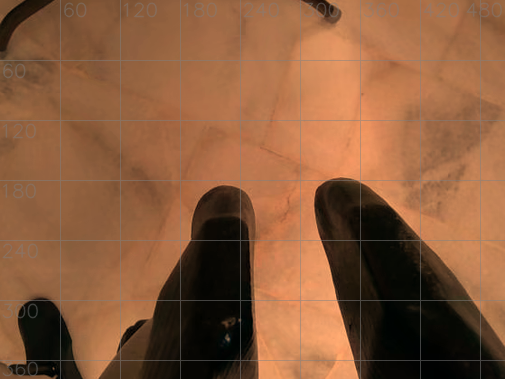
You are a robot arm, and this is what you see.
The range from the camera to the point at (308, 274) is 659mm.
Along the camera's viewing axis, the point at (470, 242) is 685mm out.
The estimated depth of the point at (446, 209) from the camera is 688mm.
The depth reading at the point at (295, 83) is 694mm.
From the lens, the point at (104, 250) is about 644mm away.
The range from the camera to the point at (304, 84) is 695mm.
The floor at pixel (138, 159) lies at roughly 665mm from the camera.
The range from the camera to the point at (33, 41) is 683mm.
